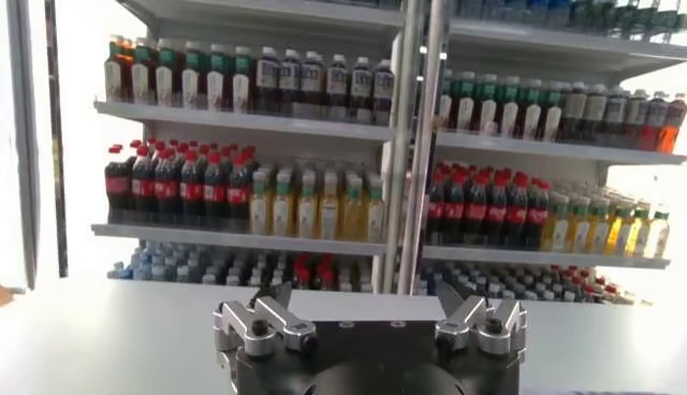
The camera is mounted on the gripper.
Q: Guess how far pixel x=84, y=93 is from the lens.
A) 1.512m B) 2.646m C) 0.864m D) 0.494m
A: A) 1.512m
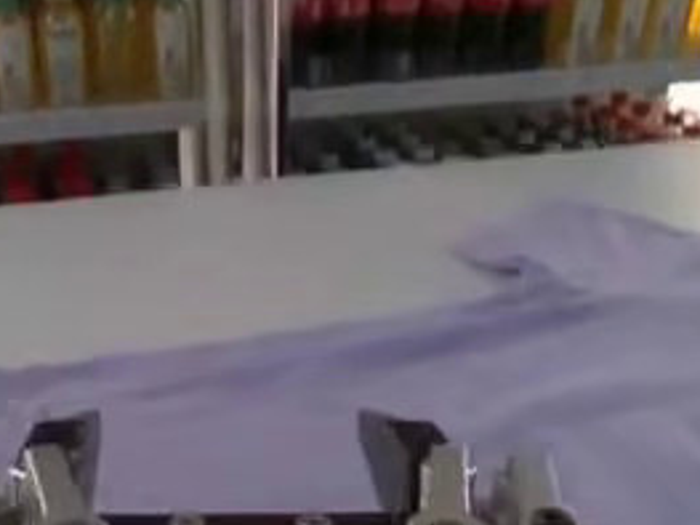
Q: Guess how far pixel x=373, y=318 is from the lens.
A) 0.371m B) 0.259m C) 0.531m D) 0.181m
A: C) 0.531m
